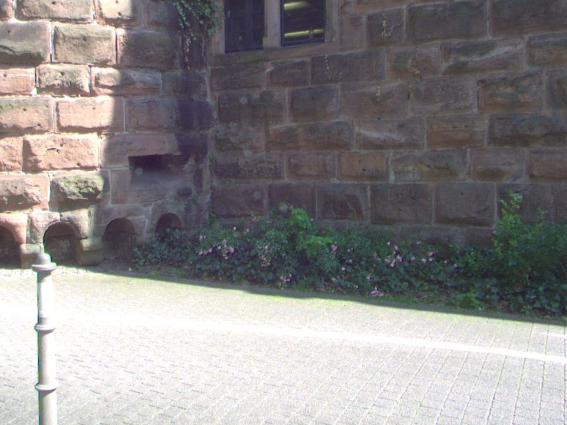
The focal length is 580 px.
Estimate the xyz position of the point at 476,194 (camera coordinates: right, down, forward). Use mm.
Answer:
(2097, -203, 6795)

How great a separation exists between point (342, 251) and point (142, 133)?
2836 millimetres

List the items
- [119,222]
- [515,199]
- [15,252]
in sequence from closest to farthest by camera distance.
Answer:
[515,199] < [15,252] < [119,222]

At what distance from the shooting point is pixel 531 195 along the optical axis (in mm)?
6582

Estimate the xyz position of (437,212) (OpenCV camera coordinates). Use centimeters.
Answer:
(174, -1, 699)

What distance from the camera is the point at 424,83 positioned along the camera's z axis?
6909 millimetres

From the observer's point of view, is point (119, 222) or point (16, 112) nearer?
point (16, 112)

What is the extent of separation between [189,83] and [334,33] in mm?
1951

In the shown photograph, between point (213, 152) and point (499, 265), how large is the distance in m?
3.91

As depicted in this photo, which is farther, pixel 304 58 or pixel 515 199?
pixel 304 58

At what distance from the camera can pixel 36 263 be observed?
6627mm

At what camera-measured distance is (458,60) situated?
671cm

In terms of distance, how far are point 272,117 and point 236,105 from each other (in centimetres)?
55

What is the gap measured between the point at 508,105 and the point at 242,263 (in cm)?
332

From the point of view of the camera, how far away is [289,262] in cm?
646

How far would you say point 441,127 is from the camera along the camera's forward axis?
6.86 metres

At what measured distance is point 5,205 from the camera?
638cm

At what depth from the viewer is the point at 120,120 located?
691 centimetres

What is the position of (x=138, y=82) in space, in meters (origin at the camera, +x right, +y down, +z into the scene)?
(-1.81, -1.56, 6.97)

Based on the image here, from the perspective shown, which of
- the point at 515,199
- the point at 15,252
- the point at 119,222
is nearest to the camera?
the point at 515,199

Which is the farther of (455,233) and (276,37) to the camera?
(276,37)

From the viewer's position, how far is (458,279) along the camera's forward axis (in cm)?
662

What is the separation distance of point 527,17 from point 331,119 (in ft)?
7.66
